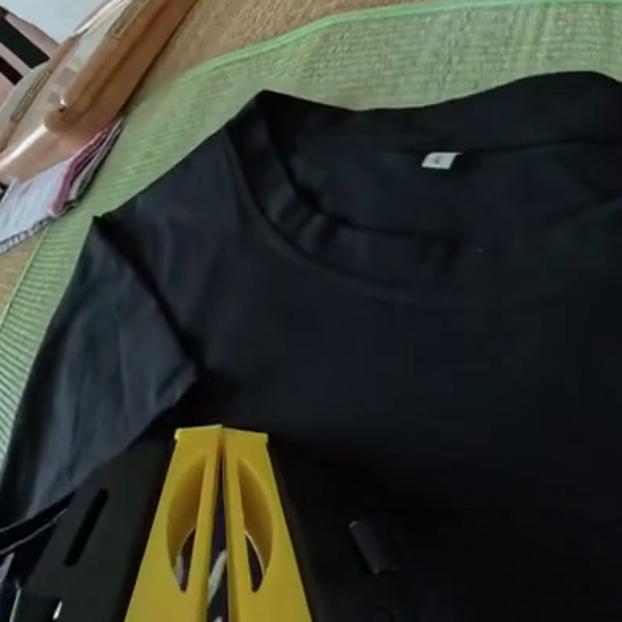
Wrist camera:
Estimate the distance from the camera to the spot at pixel x=569, y=254. Measure in millimetres.
Approximately 161 mm

Depth check: is the spot at pixel x=332, y=371 in front of the spot at pixel x=553, y=397 from the camera's point of view?
No

How far into the scene is the spot at pixel x=141, y=74, counting from the camera? Measure in millimetres.
Approximately 556 mm

am i right that the spot at pixel x=608, y=517 is further from camera than the spot at pixel x=565, y=335
No

How far off is the spot at pixel x=513, y=237 from whoever took this picture? Measure in millimetres.
Approximately 175 mm

How much is the distance from the spot at pixel x=569, y=254 to the spot at pixel x=332, y=371? Measure in millimetres.
Approximately 106 mm

Distance, the spot at pixel x=608, y=517 to the spot at pixel x=141, y=74? Measure in millimetres.
Approximately 665 mm

